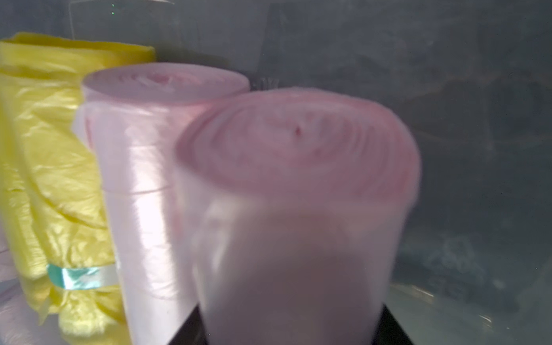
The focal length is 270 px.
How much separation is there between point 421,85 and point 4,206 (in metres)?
0.172

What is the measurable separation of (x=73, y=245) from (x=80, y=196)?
0.068 feet

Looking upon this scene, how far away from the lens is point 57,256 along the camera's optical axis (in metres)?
0.109

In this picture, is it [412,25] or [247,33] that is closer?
[412,25]

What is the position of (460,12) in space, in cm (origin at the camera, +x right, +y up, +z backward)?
(4.6, 3.7, -6.2)

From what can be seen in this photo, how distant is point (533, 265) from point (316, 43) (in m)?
0.087

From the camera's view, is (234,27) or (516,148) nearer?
(516,148)

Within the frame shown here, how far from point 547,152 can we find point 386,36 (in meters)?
0.049

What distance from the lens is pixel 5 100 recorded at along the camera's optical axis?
9.0 cm

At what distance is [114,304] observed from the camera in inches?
4.51

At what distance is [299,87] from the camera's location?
0.292ft

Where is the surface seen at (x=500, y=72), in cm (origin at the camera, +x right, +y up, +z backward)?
(5.6, 2.3, -6.2)

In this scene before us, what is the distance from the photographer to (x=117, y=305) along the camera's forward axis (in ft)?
0.376

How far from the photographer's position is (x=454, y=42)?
0.065 metres

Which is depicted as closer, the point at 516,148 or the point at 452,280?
the point at 516,148

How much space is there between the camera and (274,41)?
8.8cm

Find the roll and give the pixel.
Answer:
(296, 202)

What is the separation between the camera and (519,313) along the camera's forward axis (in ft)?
0.267
